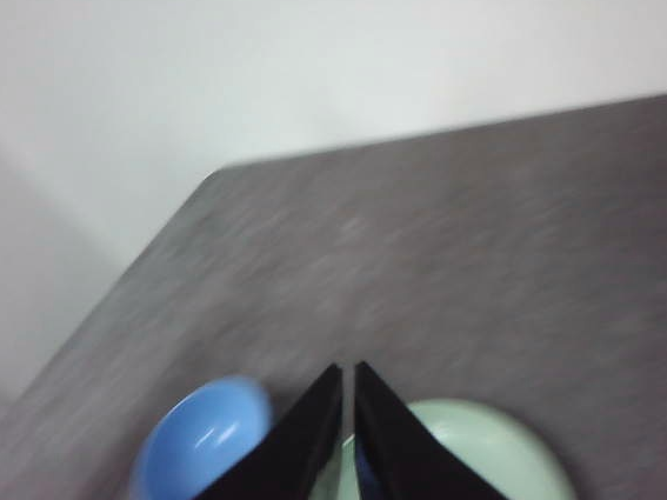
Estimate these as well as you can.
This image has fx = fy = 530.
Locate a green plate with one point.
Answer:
489,460
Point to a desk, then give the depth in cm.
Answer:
213,184, 102.9 cm
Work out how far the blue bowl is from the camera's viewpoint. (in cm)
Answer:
~53.7 cm
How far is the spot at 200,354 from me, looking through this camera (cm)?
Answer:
~66.0 cm
